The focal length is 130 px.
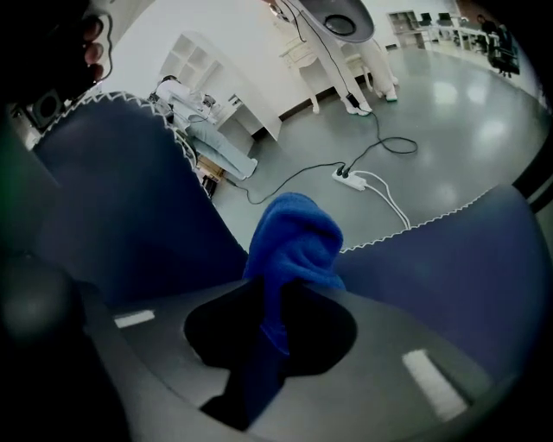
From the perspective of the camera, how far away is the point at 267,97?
1.55 metres

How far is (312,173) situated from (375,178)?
427 mm

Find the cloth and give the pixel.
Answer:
[294,237]

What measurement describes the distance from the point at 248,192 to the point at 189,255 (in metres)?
1.34

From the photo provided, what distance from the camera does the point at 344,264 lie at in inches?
5.94

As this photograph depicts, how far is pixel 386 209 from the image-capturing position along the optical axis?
48.9 cm

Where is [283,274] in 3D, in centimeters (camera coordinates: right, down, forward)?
(0.7, 4.3, 9.1)

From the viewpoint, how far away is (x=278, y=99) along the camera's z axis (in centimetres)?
157.6

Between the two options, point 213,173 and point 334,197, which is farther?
point 213,173

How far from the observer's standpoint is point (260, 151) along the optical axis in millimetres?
1756

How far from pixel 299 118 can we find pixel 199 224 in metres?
2.00

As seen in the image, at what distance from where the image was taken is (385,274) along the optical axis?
113 millimetres

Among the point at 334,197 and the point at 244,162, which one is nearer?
the point at 334,197

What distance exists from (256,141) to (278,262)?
2.52 m

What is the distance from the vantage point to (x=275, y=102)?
1618 millimetres

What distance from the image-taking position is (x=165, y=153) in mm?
62

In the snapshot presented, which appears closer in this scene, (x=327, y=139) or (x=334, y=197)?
(x=334, y=197)

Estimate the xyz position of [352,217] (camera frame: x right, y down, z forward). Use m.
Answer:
(0.383, 0.001, 0.583)
